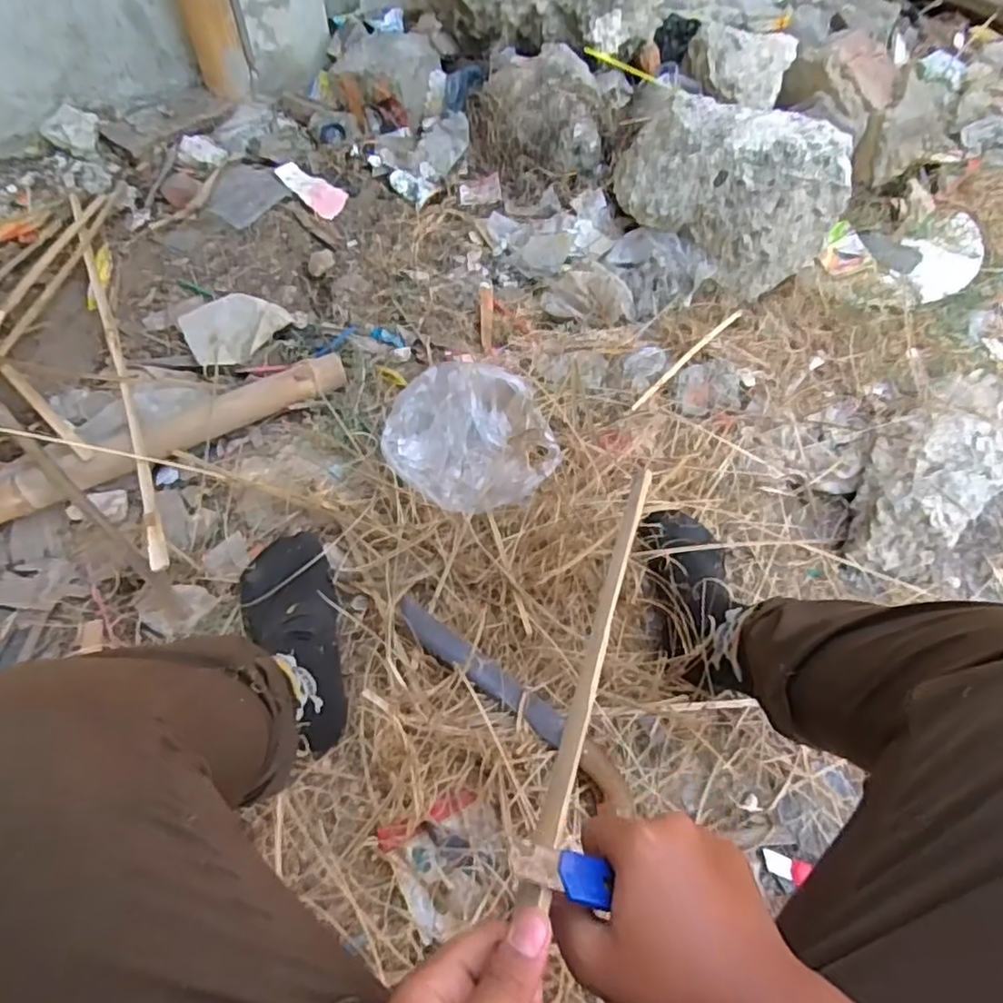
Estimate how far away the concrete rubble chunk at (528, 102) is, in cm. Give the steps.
Edges: (558, 44), (558, 177)
True size ≈ 24.0 cm
Apparent size = 177 - 44 = 133 px
Focal length ≈ 650 px
Distance = focal length * true size / apparent size = 650 * 24.0 / 133 = 117.3 cm
